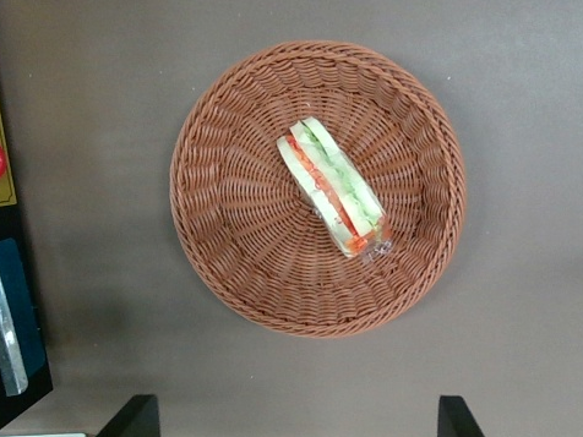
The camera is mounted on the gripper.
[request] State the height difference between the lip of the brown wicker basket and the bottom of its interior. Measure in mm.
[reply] 45 mm
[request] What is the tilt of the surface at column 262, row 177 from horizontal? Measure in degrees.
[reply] 7 degrees
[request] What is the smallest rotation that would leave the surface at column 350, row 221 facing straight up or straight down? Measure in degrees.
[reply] 26 degrees
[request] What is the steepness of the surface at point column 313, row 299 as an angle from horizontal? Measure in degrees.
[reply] 48 degrees
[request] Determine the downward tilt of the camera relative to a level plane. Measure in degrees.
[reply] 75 degrees
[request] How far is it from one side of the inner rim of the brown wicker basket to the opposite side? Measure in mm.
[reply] 276 mm
